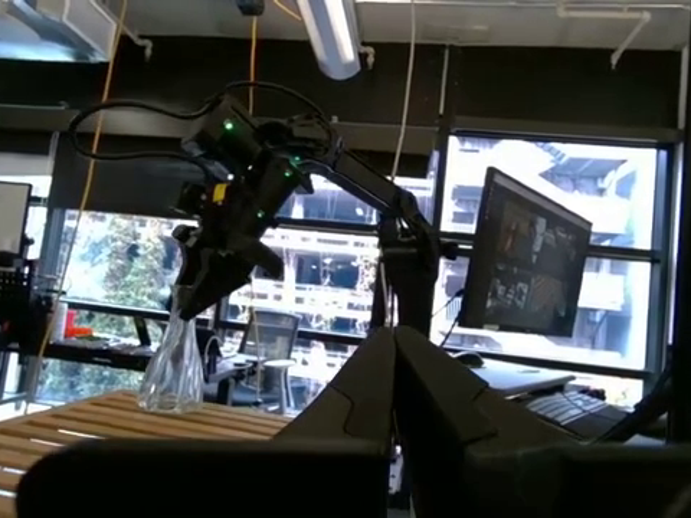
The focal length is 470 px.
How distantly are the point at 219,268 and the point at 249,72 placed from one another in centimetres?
330.1

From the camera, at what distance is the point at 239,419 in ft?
1.550

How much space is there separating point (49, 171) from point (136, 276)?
1046mm

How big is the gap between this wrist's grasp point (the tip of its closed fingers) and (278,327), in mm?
3338

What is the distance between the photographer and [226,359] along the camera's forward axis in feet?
7.826

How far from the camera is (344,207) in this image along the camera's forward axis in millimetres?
3426

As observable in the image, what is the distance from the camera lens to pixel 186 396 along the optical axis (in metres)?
0.472

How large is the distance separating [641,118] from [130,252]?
376.1cm

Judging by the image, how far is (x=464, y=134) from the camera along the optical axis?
3.338m

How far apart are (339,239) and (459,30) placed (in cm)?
167.5

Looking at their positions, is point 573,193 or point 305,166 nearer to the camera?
point 305,166

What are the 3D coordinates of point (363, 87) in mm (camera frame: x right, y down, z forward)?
(128, -1241, 3372)

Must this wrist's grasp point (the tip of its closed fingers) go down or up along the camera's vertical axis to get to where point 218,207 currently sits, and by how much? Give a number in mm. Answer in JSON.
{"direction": "up", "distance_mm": 74}

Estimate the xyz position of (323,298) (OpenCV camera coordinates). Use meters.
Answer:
(-0.163, 0.287, 3.372)

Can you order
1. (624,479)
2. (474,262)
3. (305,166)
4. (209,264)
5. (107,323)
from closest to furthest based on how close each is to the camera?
(624,479)
(209,264)
(305,166)
(474,262)
(107,323)

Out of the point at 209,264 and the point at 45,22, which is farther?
the point at 45,22

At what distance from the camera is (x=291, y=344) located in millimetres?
3344

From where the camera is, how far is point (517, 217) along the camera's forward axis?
1.138 metres

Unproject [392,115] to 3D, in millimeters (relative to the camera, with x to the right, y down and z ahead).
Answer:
(332, -1022, 3340)

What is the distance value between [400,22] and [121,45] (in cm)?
210.3

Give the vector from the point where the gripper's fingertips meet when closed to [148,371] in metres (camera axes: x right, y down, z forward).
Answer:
(-0.213, 0.096, 0.367)

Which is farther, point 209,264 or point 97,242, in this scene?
point 97,242

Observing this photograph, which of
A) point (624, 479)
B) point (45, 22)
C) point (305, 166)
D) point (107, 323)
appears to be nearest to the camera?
point (624, 479)

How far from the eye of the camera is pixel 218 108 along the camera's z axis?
19.51 inches

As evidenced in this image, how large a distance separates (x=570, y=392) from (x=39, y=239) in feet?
12.026

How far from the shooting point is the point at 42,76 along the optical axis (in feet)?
11.569

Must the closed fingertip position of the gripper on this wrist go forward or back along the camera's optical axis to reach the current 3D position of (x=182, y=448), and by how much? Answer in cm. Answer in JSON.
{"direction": "back", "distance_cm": 7.5}
